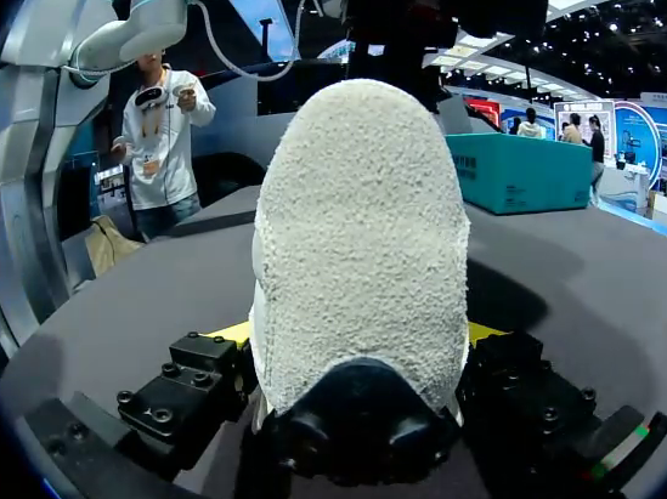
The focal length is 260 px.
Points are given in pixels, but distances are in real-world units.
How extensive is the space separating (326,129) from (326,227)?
2.6 cm

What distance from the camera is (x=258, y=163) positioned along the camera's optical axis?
2.458 meters

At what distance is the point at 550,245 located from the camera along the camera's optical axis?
0.240 m

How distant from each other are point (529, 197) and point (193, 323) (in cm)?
51.2

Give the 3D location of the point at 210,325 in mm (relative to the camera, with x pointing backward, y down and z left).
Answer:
(-176, 59, 94)

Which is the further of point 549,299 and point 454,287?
point 549,299

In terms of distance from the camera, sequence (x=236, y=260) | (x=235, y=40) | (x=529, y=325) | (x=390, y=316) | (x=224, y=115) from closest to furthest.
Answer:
(x=390, y=316) < (x=529, y=325) < (x=236, y=260) < (x=224, y=115) < (x=235, y=40)

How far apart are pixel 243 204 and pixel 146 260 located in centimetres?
33.2

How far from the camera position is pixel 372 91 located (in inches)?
2.42

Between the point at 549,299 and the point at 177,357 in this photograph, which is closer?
the point at 177,357

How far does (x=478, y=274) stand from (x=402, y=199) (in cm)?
19.4

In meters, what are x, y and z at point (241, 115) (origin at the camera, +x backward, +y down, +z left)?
(-2.281, -1.345, 0.982)

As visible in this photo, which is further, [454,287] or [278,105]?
[278,105]

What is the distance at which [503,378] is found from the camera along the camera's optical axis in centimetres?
5.6

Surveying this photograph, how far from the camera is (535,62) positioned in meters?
3.370

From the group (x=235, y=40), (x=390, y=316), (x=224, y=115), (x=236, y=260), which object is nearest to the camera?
(x=390, y=316)

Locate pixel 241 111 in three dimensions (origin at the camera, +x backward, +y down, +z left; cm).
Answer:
(-226.6, -139.6, 98.6)

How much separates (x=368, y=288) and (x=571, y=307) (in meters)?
0.197

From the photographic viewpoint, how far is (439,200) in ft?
0.204

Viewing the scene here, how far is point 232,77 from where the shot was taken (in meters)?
2.140

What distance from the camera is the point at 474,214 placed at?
0.390 metres

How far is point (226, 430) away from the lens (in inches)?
3.83

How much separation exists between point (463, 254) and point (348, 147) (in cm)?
4.3
